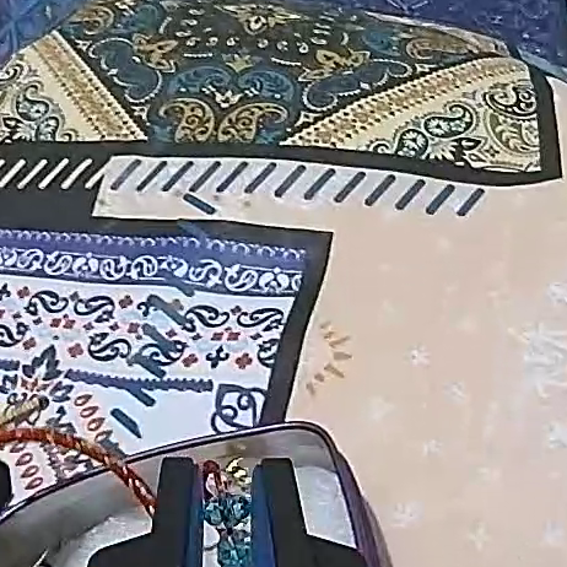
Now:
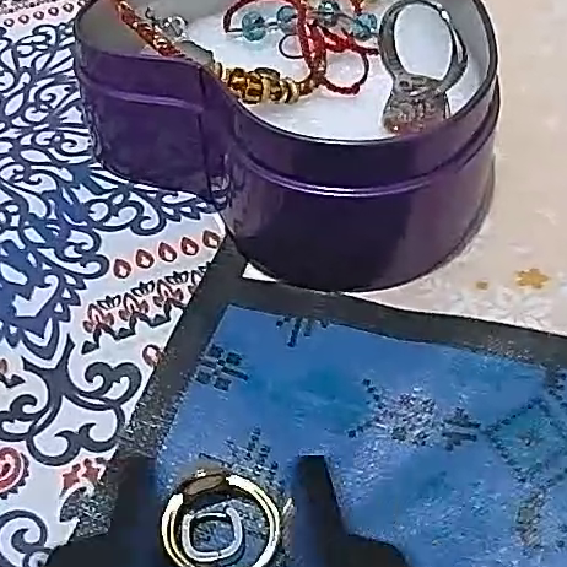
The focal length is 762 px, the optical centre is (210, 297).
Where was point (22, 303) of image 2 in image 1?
out of view
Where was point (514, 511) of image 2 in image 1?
out of view
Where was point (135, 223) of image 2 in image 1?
out of view
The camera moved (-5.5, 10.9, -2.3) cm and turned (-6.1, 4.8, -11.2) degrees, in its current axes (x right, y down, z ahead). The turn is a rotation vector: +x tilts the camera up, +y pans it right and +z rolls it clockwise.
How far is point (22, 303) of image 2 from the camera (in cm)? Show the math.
Same point in image 1: out of view, so can't triangulate
Depth ~ 15.6 cm
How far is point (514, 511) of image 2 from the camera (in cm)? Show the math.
Same point in image 1: out of view, so can't triangulate
Depth ~ 11.4 cm
